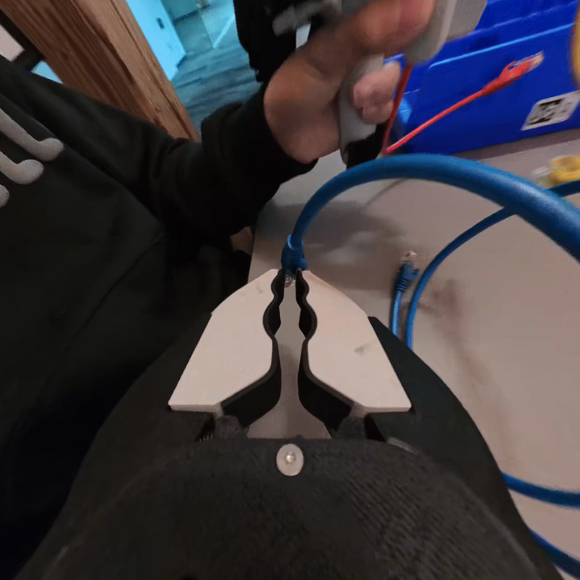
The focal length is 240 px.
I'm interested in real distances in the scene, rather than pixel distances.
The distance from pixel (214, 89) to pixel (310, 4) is 390 cm.
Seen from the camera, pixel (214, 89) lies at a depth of 307 cm.
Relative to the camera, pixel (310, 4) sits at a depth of 13 cm.
